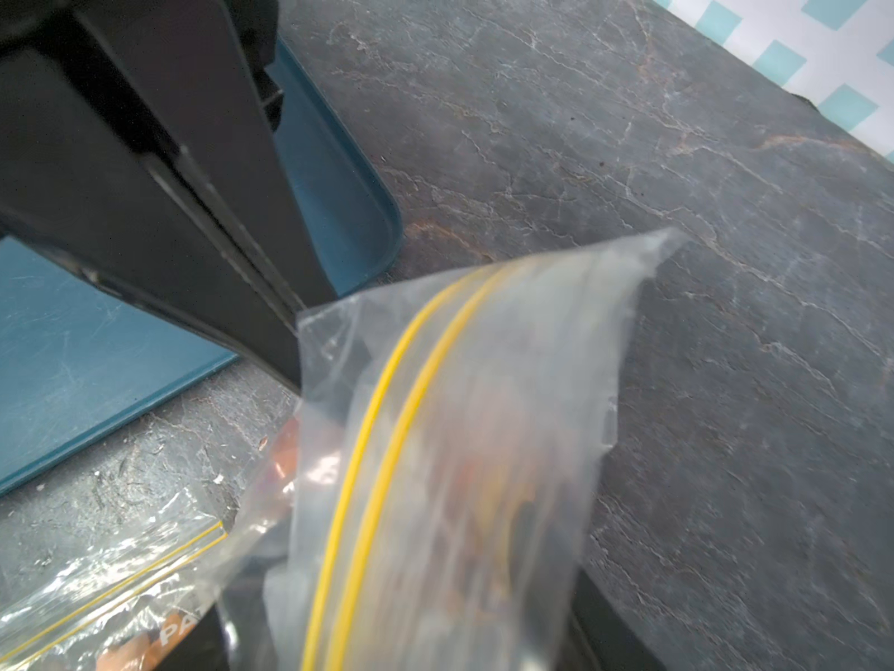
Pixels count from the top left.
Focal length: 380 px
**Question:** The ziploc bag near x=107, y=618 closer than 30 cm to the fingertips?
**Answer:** yes

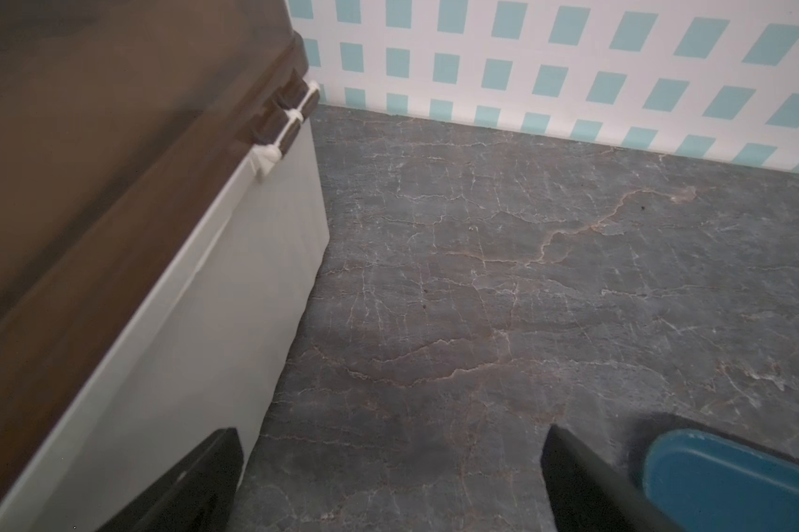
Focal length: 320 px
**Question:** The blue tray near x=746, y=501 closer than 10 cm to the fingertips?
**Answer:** no

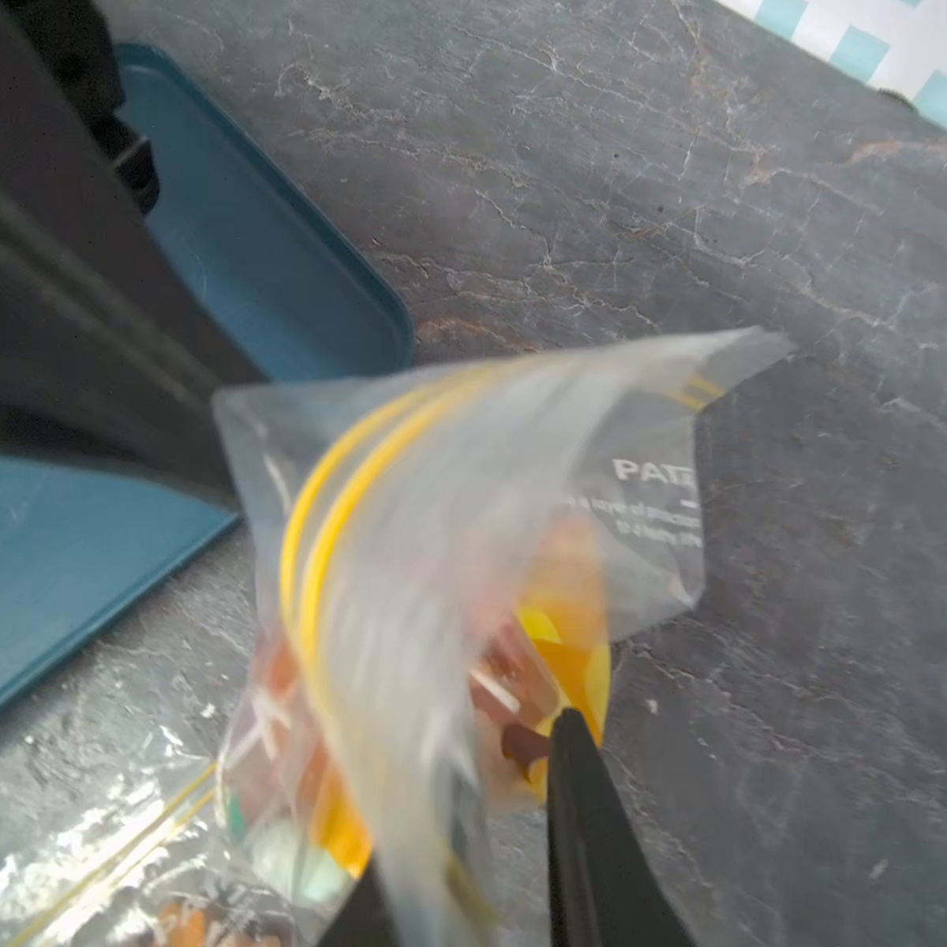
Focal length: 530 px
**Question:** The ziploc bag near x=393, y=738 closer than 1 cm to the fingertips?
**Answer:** no

